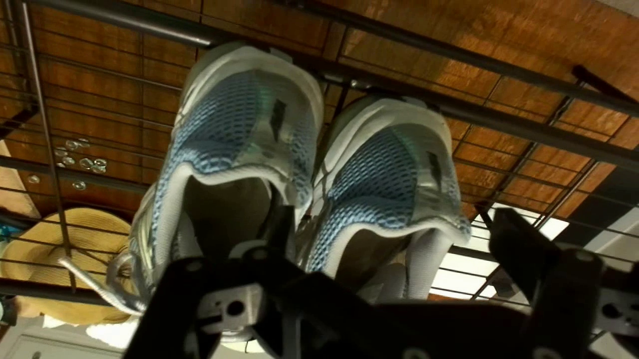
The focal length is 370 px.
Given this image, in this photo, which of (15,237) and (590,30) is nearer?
(590,30)

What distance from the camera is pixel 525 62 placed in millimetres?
559

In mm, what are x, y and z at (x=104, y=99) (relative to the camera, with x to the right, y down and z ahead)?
(-338, -127, 569)

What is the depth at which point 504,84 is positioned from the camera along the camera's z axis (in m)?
0.579

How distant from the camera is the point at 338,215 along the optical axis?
200 mm

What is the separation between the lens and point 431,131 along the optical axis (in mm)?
213

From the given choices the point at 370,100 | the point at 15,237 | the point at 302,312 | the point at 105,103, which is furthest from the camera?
the point at 15,237

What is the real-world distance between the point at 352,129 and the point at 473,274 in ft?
2.465

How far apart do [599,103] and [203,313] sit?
519 mm

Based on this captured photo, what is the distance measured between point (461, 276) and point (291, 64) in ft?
2.677

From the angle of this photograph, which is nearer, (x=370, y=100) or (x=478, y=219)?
(x=370, y=100)

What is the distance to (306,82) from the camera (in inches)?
8.04

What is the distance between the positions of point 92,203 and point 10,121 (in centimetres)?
21.8

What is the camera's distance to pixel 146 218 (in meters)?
0.198

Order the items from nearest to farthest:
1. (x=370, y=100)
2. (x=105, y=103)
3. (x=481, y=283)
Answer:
(x=370, y=100) < (x=105, y=103) < (x=481, y=283)

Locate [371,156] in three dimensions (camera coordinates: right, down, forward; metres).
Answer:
(0.028, -0.014, 0.207)

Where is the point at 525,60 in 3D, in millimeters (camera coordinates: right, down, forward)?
(308, -183, 557)

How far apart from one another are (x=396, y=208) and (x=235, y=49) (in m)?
0.122

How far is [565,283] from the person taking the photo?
94 mm

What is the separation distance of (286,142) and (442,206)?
81 millimetres

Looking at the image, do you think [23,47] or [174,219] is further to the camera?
[23,47]

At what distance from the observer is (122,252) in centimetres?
69.6

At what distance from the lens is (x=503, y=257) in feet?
0.489
